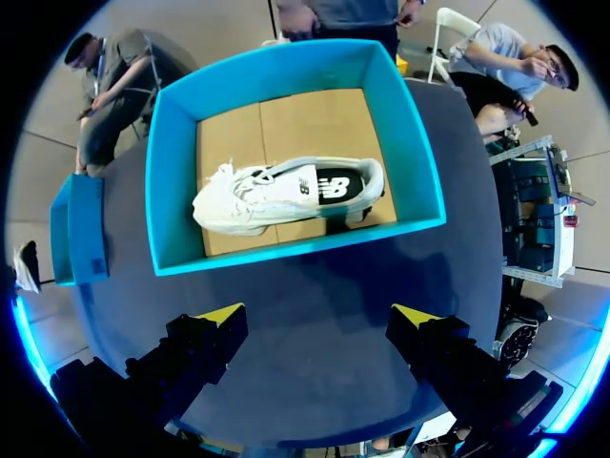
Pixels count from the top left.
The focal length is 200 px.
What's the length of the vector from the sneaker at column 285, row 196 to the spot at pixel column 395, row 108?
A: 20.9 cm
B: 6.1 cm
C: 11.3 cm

A

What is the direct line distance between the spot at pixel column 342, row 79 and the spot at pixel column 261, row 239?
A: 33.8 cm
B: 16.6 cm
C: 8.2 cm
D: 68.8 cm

A

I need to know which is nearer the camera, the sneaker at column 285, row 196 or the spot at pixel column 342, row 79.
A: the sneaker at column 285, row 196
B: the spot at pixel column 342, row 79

A

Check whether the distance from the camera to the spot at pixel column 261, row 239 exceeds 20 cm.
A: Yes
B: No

A

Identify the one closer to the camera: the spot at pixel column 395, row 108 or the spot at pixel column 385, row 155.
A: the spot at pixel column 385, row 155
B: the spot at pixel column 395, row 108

B

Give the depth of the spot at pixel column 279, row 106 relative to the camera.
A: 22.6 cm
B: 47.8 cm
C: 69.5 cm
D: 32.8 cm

D

